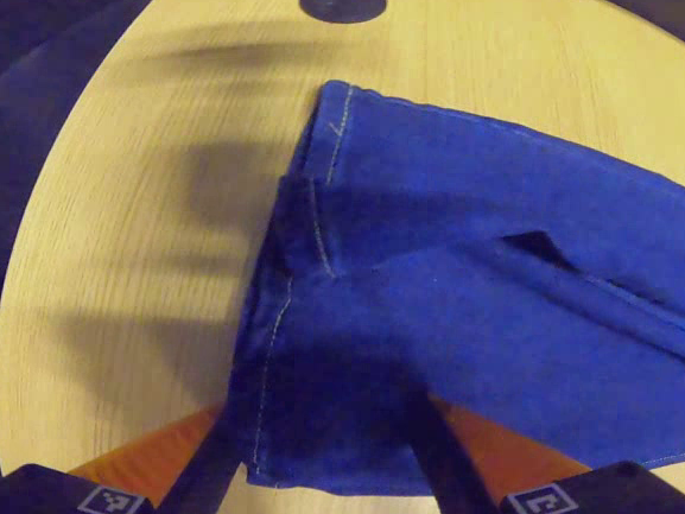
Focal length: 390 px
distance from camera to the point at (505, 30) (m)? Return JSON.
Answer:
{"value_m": 0.174}
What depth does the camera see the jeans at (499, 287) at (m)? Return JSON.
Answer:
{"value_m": 0.143}
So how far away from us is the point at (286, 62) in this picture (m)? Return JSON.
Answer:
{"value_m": 0.166}
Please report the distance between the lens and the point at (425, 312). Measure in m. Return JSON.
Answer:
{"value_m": 0.140}
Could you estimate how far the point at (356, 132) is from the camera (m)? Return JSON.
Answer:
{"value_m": 0.153}
